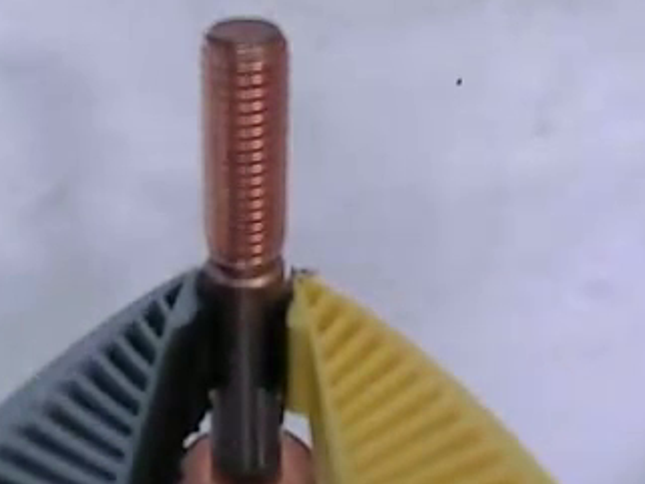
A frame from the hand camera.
Prompt: What's the distance from my viewpoint to the spot at <392, 362>? A rough figure will do.
Response: 0.12 m.

Prompt: How far is the spot at <392, 362> away from the spot at <322, 7>? A rough figure will do.
Response: 0.06 m.

Prompt: I'm trying to tell which is farther from the camera, the spot at <1, 67> or the bolt located at <244, 131>.
Response: The spot at <1, 67>.

